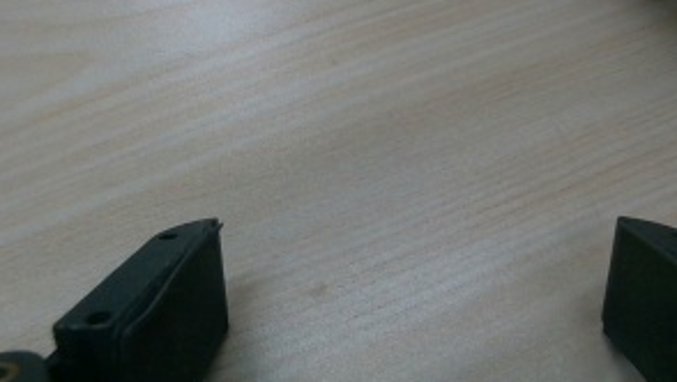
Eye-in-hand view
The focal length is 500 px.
> What distance separates the spot at pixel [615, 189] from the camera, in metres?
0.117
> Give the depth of the spot at pixel [28, 3] relative to the camera. Give it in metres.
0.161
> Depth estimate for the spot at pixel [47, 139], please. Give it in metres.
0.134
> how far behind the spot at pixel [422, 341], depth-wise, is the spot at pixel [673, 83], in metres?
0.030
> Depth to the spot at pixel [364, 97], please. Give it in metres.
0.136
> Is the spot at pixel [512, 215] nearer than 0.055 m to the camera or not?
No.
> What's the spatial distance between the spot at pixel [28, 3] and the spot at pixel [673, 83], in metres?
0.191
> How far apart are the spot at pixel [615, 189] and the spot at pixel [422, 341] in real space, point to point, in metres?
0.061
